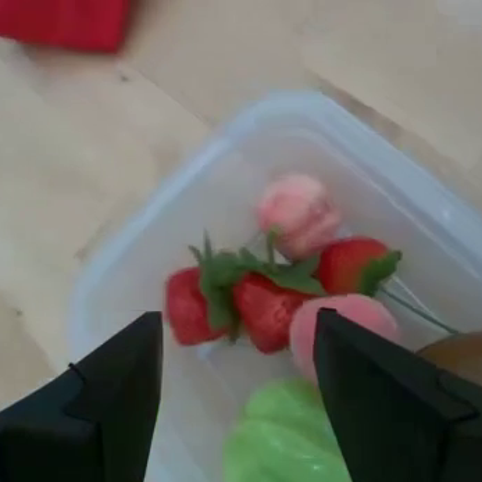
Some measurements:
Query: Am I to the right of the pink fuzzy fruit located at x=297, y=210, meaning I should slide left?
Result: No.
